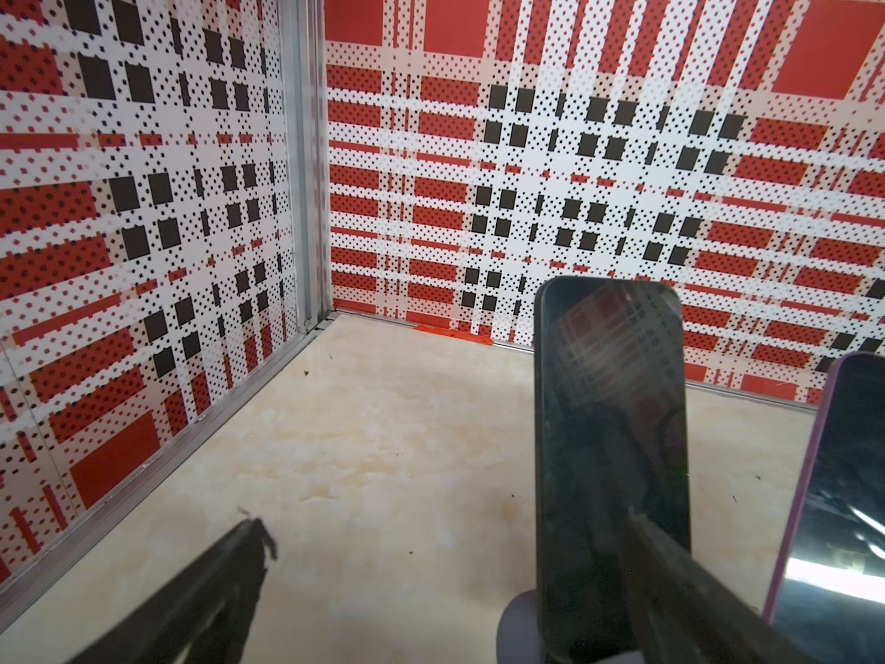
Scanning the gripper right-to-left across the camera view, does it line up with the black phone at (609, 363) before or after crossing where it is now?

before

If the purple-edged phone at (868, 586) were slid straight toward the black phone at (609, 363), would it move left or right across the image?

left

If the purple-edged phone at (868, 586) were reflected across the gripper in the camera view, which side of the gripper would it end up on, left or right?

left

